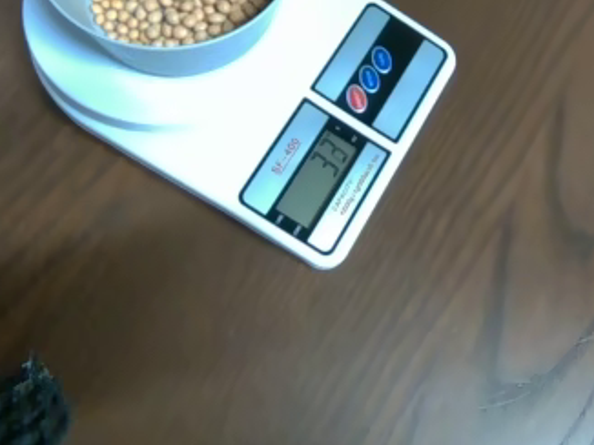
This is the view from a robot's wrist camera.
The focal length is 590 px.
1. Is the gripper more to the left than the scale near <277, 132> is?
No
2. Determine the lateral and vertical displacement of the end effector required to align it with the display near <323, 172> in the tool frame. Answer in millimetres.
Left by 11 mm / down by 55 mm
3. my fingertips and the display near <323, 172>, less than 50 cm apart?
Yes
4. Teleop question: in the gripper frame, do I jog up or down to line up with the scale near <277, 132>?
Down
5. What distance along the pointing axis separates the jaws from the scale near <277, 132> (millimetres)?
Approximately 223 mm
